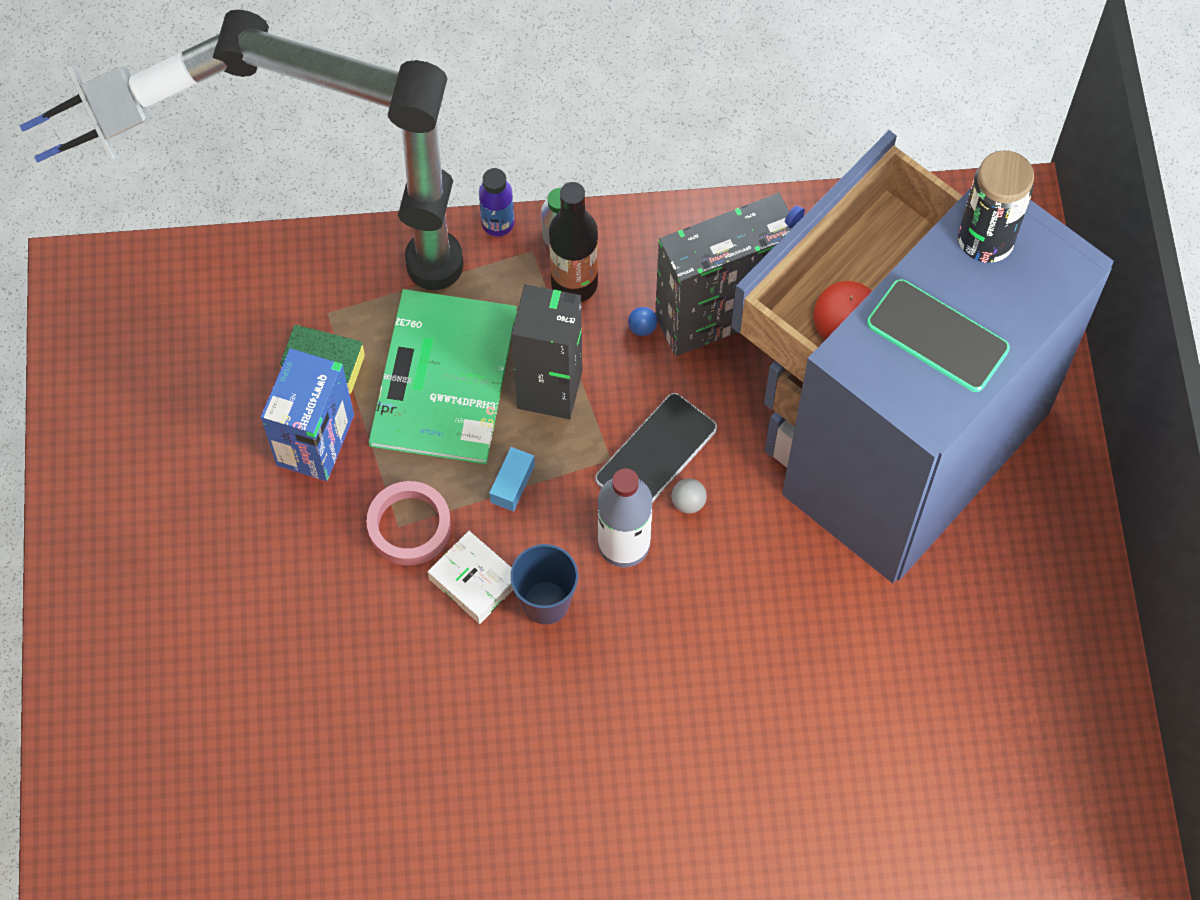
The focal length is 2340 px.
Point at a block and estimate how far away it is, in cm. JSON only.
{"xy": [512, 479], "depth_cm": 285.6}
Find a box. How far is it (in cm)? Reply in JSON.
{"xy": [473, 577], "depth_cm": 280.9}
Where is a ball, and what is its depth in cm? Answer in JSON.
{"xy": [689, 495], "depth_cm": 283.7}
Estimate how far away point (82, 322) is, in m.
2.98
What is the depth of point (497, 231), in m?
3.01
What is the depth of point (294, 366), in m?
2.79
